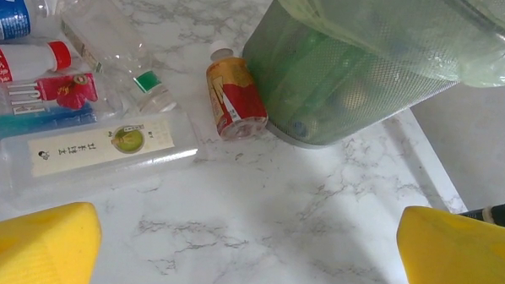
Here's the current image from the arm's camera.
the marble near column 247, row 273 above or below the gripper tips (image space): below
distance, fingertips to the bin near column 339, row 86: 295 millimetres
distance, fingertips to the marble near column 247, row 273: 304 millimetres
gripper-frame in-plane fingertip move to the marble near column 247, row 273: 2 millimetres left, then 256 millimetres down
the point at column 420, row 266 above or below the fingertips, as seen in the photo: below
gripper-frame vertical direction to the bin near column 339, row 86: down
